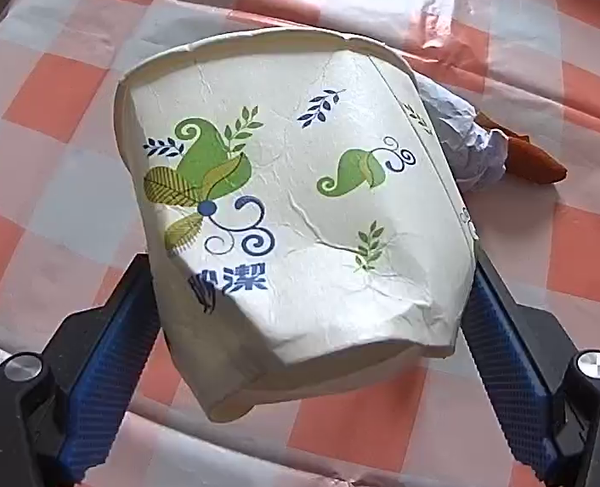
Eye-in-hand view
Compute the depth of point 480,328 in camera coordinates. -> around 0.105 meters
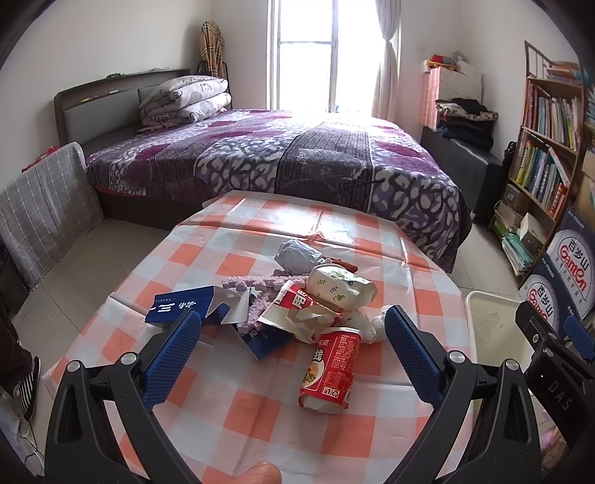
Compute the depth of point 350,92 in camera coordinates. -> around 2.082 meters
